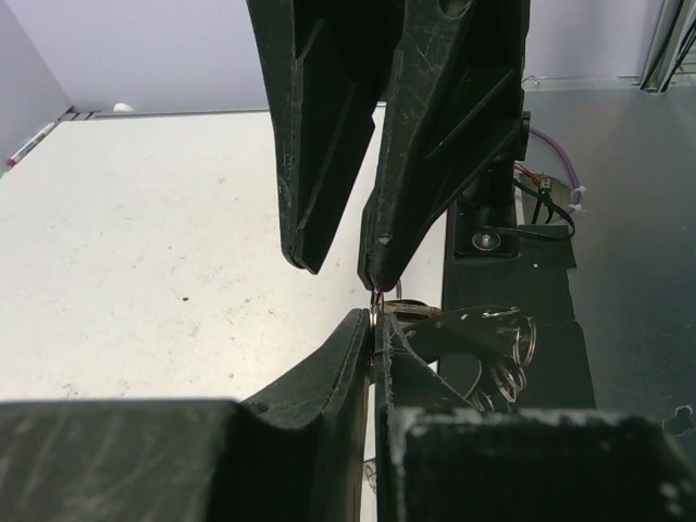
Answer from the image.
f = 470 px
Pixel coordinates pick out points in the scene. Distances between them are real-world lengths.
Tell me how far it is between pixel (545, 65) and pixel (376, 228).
roughly 0.729 m
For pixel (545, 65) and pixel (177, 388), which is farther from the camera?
pixel (545, 65)
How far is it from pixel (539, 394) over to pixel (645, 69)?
roughly 0.560 m
